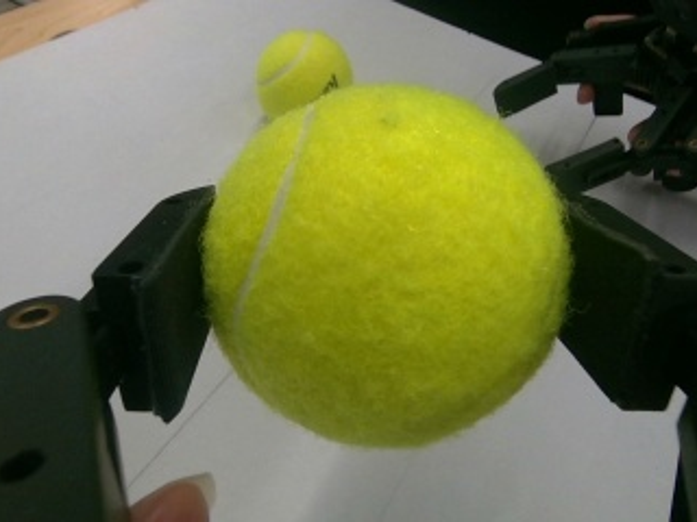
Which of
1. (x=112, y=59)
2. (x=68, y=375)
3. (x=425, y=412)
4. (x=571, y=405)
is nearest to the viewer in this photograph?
(x=68, y=375)

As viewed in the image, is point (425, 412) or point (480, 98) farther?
point (480, 98)

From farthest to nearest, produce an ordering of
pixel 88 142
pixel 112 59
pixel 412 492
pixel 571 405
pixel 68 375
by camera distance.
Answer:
pixel 112 59, pixel 88 142, pixel 571 405, pixel 412 492, pixel 68 375

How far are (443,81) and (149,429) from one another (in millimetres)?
353

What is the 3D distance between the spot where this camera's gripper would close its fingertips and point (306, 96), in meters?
0.217

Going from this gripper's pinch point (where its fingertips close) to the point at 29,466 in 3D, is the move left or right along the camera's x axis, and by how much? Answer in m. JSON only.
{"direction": "left", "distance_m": 0.040}

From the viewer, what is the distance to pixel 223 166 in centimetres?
31.1

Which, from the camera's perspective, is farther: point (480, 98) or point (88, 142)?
point (480, 98)

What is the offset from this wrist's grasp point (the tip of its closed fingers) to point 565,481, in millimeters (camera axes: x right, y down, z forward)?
(96, 107, 109)

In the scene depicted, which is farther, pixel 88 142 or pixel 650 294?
pixel 88 142

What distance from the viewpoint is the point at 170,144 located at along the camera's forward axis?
31.7cm

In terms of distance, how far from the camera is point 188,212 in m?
0.096

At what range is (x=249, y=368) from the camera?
9.0cm

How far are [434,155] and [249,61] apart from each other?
0.356 metres

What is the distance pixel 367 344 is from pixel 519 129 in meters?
0.356

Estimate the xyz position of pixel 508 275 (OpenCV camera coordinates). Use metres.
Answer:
(0.027, 0.002, 0.081)

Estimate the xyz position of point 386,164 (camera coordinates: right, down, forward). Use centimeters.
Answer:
(0.6, -1.6, 7.9)

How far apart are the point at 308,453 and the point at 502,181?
0.166 meters

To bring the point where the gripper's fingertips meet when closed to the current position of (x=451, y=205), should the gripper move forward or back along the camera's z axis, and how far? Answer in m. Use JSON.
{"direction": "back", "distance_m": 0.029}

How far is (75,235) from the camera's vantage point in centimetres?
26.2

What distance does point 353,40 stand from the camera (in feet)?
1.429

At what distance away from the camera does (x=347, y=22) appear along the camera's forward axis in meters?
0.453

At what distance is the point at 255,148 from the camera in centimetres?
9.0

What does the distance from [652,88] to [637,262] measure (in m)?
0.260

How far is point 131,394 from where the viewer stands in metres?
0.082

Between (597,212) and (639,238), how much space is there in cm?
1.2

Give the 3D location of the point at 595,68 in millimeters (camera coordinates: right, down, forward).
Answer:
(155, -121, 294)
